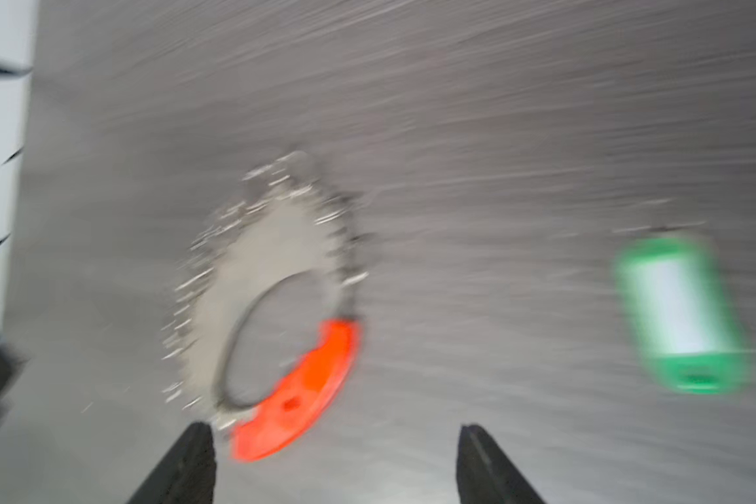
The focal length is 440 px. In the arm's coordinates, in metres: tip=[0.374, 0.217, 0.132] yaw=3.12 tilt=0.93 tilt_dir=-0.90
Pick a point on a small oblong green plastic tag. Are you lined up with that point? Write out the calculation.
Small oblong green plastic tag: at (688, 333)
Spot straight below the gripper: (512, 370)
Gap right in the picture ≈ 0.061 m
Gap up in the picture ≈ 0.017 m
Picture right, in the arm's axes = (cos(yaw), sin(yaw)) = (cos(3.12), sin(3.12)) = (-1.000, 0.022)
Picture up, in the arm's axes = (-sin(yaw), cos(yaw)) = (-0.022, -1.000)
Move = gap right × picture right + gap up × picture up = 0.061 × (-1.000, 0.022) + 0.017 × (-0.022, -1.000) = (-0.061, -0.016) m
Target = tip + move = (0.374, 0.217) + (-0.061, -0.016) = (0.313, 0.201) m
Distance to move = √((-0.061)² + (-0.016)²) = 0.063 m
Lined up (within 0.02 m)? 0.063 ≥ 0.02, so no
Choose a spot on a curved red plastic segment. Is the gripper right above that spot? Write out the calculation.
Curved red plastic segment: at (300, 398)
Spot straight below the gripper: (512, 370)
Gap right in the picture ≈ -0.114 m
Gap up in the picture ≈ -0.023 m
Picture right, in the arm's axes = (cos(yaw), sin(yaw)) = (cos(3.12), sin(3.12)) = (-1.000, 0.022)
Picture up, in the arm's axes = (-sin(yaw), cos(yaw)) = (-0.022, -1.000)
Move = gap right × picture right + gap up × picture up = -0.114 × (-1.000, 0.022) + (-0.023) × (-0.022, -1.000) = (0.115, 0.020) m
Target = tip + move = (0.374, 0.217) + (0.115, 0.020) = (0.489, 0.237) m
Distance to move = √(0.115² + 0.020²) = 0.117 m
Lined up (within 0.02 m)? 0.117 ≥ 0.02, so no
